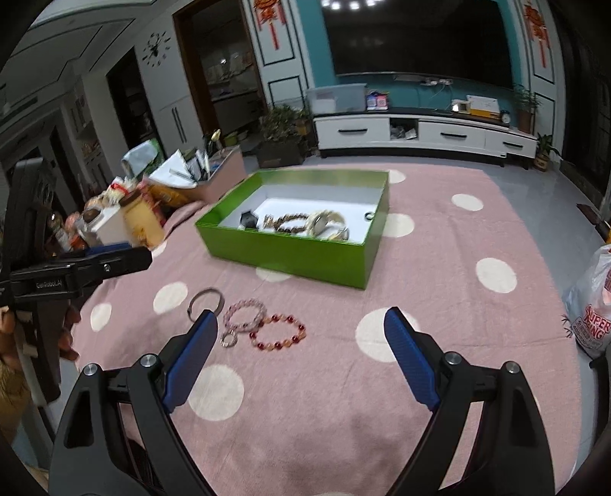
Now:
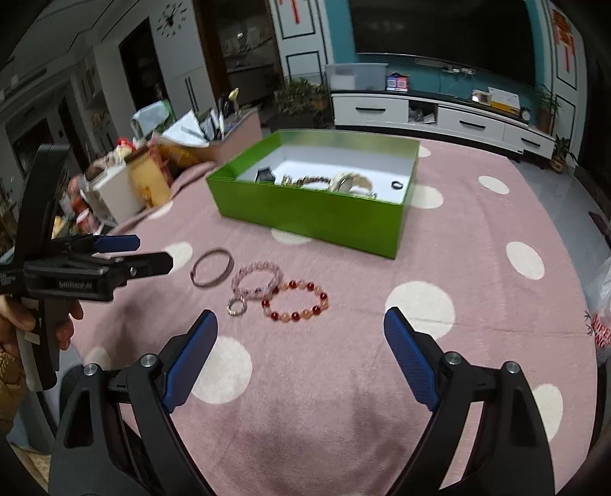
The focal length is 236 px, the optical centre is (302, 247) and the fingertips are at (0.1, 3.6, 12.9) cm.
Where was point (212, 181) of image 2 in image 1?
[200, 227]
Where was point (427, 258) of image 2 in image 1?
[396, 286]
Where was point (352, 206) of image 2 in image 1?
[324, 246]
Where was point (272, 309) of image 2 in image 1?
[259, 340]
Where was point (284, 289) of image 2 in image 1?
[268, 322]
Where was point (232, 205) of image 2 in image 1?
[220, 247]
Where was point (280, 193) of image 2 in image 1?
[262, 238]
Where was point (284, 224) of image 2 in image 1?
[267, 263]
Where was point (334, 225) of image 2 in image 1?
[309, 263]
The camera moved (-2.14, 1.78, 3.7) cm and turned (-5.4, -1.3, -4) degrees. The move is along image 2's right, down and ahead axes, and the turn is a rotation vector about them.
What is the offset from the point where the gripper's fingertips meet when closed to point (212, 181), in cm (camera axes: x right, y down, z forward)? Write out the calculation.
Match in image 1: (200, 227)
Lens distortion: too large to triangulate
Estimated depth ≈ 31.3 cm
Right of the camera ≈ -12.9 cm
Down from the camera ≈ -9.5 cm
Offset = (right, down, depth) - fingertips = (-12.9, -9.5, 31.3) - (0.1, 3.6, 12.9) = (-13.0, -13.1, 18.4) cm
Between the fingers? no
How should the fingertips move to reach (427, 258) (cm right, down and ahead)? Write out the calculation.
Match in image 1: (396, 286)
Lens distortion: too large to triangulate
Estimated depth ≈ 24.2 cm
Right of the camera ≈ 14.4 cm
Down from the camera ≈ 1.3 cm
Offset = (right, down, depth) - fingertips = (14.4, 1.3, 24.2) - (0.1, 3.6, 12.9) = (14.3, -2.3, 11.3) cm
Between the fingers? no
